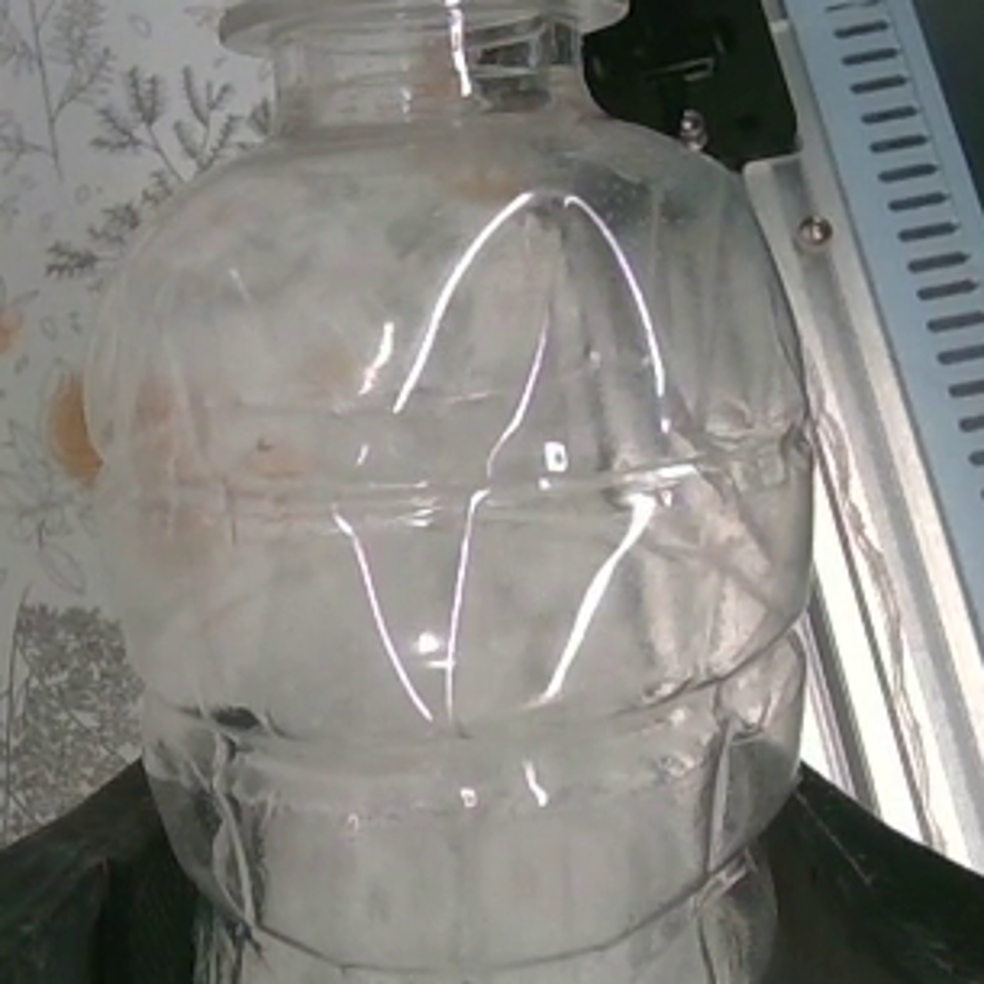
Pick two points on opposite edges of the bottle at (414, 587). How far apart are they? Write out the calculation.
Actual span: about 5.5 cm
Edges: (114, 587), (808, 587)
Apparent span = 808 - 114 = 694 px
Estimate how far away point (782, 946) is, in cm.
10.9
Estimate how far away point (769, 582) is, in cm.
9.4
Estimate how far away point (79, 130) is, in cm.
42.9
